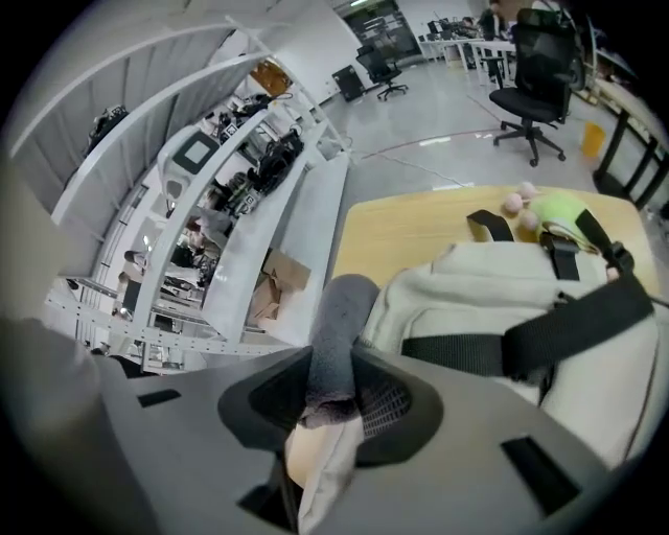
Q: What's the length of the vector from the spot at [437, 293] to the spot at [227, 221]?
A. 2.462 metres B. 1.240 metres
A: A.
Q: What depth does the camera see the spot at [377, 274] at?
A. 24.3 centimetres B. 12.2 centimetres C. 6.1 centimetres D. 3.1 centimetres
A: A.
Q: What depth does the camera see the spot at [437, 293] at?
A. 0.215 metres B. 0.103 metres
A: B.
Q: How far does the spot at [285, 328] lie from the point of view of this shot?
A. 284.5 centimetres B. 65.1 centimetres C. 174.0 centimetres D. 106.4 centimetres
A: D.
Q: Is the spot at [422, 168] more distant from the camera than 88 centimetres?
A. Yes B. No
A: A.
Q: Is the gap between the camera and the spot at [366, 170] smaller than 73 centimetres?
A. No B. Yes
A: A.
